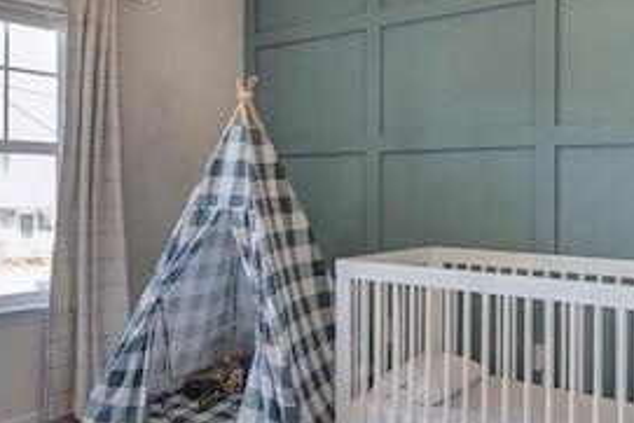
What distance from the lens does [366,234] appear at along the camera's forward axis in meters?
3.38

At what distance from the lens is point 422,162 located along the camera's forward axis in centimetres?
316

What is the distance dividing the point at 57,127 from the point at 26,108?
15 cm

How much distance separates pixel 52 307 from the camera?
9.63ft

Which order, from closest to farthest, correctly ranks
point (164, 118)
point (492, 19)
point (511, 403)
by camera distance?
1. point (511, 403)
2. point (492, 19)
3. point (164, 118)

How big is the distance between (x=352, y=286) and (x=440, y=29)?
1283 mm

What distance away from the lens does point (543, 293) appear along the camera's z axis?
2081mm

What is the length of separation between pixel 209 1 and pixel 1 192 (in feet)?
4.79

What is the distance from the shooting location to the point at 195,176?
364 centimetres

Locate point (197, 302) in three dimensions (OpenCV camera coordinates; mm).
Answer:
(-537, 407, 3142)

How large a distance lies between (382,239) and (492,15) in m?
1.13

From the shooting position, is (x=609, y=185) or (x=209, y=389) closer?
(x=609, y=185)

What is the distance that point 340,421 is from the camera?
251 centimetres

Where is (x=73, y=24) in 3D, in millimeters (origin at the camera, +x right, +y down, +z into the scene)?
(-1034, -798, 2930)

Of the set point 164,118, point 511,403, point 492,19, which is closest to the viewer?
point 511,403

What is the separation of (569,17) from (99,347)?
7.79 ft

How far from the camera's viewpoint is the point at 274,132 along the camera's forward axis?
371 cm

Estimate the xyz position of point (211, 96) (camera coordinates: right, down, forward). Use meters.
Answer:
(-0.56, -0.61, 3.67)

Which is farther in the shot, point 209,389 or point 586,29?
point 209,389

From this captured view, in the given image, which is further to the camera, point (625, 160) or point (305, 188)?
point (305, 188)

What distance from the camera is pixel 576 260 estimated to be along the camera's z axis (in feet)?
8.63

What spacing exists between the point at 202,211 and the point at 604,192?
1536 mm

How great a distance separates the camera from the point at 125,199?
330 centimetres
